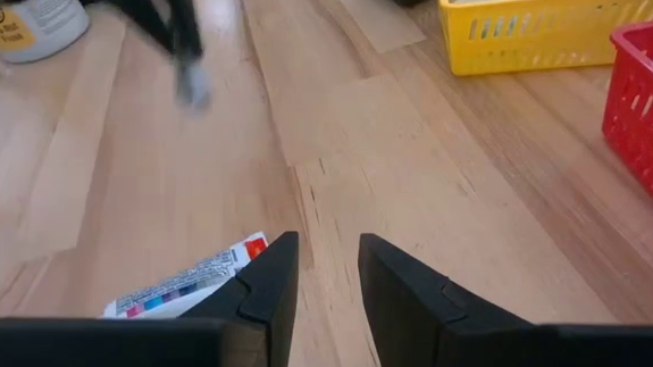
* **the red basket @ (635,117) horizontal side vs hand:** Right
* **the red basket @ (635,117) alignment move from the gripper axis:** Right: 14.5 cm, up: 2.5 cm
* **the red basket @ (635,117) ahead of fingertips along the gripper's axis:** 7.4 cm
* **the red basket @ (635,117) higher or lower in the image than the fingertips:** Higher
